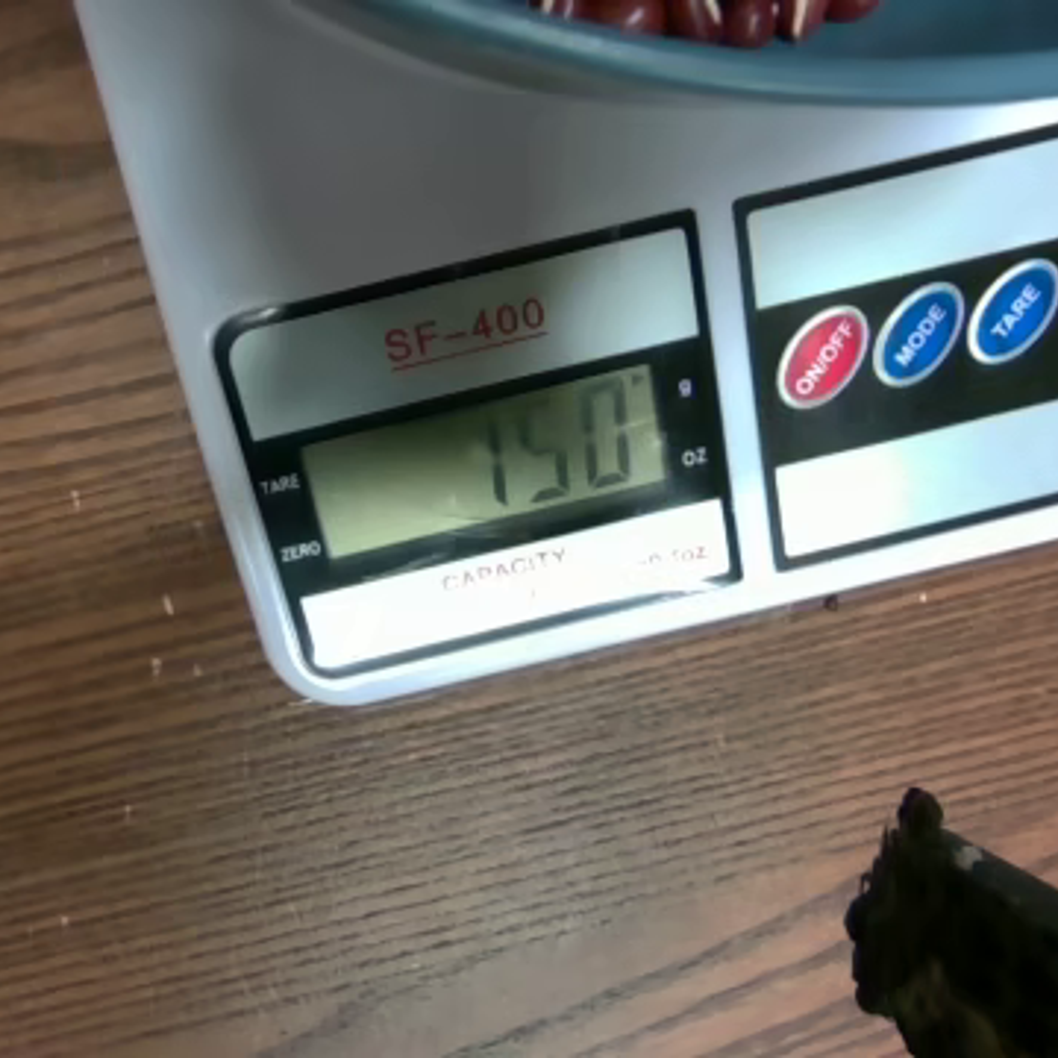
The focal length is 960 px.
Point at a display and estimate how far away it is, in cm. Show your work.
Pixel: (545, 451)
Edges: (316, 506), (656, 424)
Size in the image = √((656 - 316)² + (506 - 424)²) = 350 px
True size ≈ 5.1 cm
Distance from the camera = focal length × true size / size in the image = 960 × 5.1 / 350 = 14.0 cm
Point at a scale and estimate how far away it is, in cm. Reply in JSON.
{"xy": [656, 365], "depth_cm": 13.7}
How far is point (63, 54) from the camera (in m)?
0.143
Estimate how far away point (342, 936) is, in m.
0.173
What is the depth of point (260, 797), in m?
0.167
